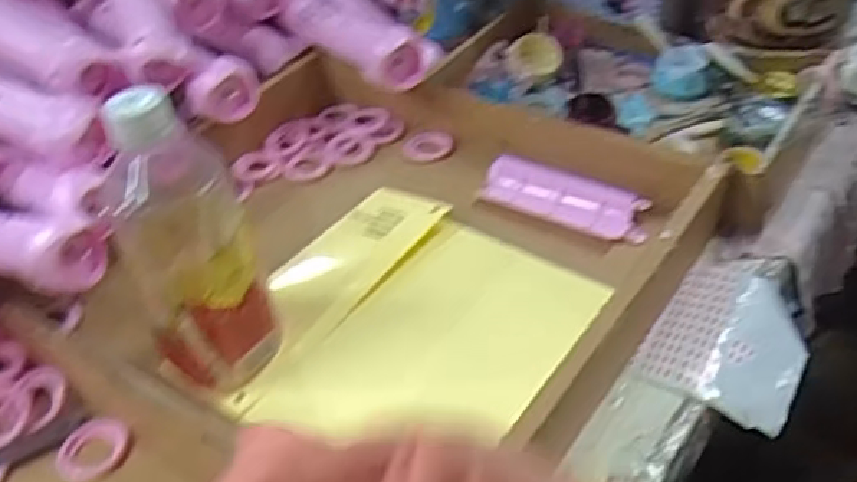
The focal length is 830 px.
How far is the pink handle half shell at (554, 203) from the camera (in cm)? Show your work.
Edge pixels: (482, 185), (645, 237)
Physical size ≈ 12.6 cm
Size in the image = √((645 − 482)² + (237 − 185)²) = 171 px
Distance from the camera = focal length × physical size / size in the image = 830 × 12.6 / 171 = 61.2 cm
